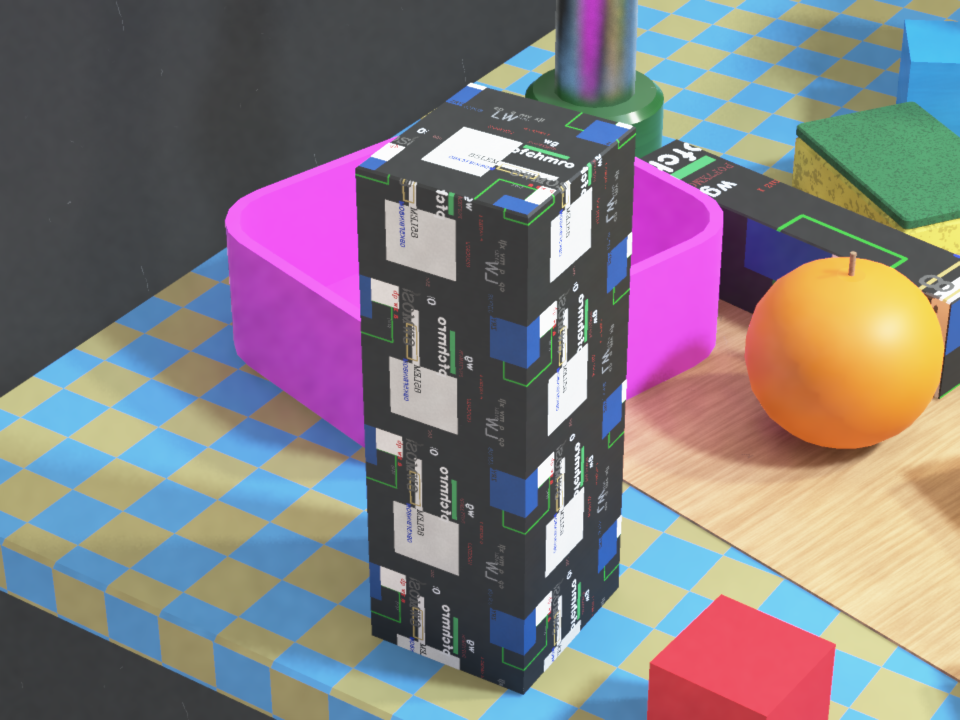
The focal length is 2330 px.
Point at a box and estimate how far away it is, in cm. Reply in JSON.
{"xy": [495, 378], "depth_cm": 78.0}
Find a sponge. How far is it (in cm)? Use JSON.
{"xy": [886, 169], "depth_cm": 110.8}
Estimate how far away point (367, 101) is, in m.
1.446
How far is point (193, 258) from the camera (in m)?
1.342
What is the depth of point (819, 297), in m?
0.941
